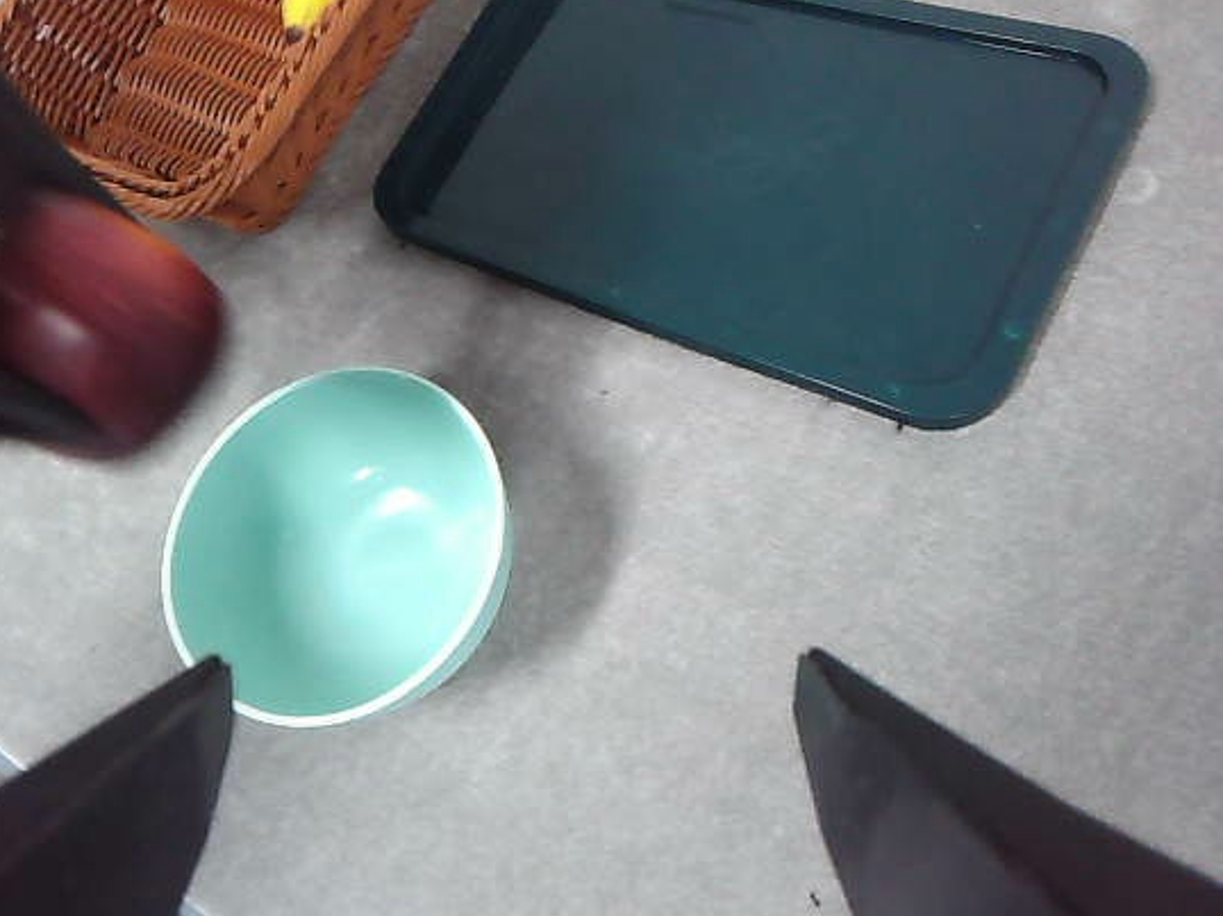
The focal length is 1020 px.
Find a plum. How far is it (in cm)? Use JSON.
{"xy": [101, 330], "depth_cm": 20.5}
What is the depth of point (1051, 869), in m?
0.075
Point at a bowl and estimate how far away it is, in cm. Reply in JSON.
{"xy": [339, 542], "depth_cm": 37.7}
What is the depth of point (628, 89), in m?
0.430
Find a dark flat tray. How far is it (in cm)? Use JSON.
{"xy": [771, 173], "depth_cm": 39.2}
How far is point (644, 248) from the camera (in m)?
0.397
